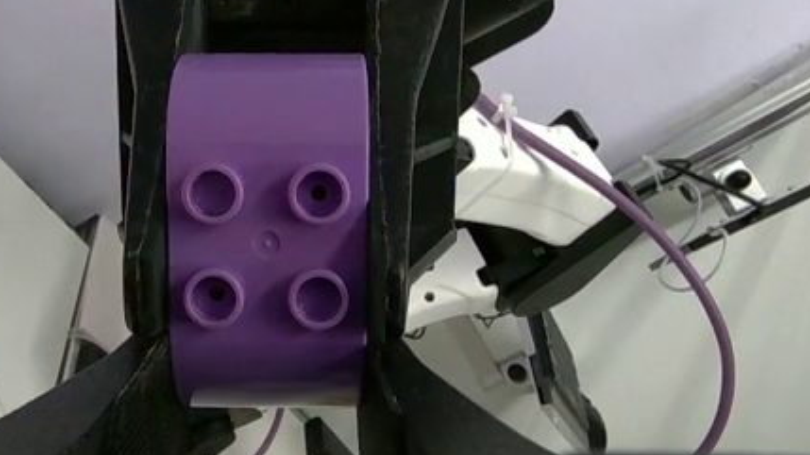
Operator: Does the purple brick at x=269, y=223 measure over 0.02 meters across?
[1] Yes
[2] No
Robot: [1] Yes
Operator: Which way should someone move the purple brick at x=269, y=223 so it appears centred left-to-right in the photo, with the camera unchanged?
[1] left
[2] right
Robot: [2] right
